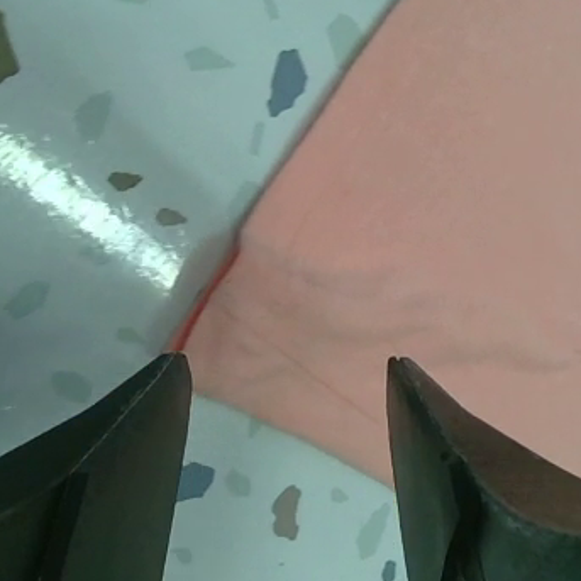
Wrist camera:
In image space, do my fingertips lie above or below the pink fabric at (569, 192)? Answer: below
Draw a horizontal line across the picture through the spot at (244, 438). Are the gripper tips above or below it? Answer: above
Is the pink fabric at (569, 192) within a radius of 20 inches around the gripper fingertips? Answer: yes
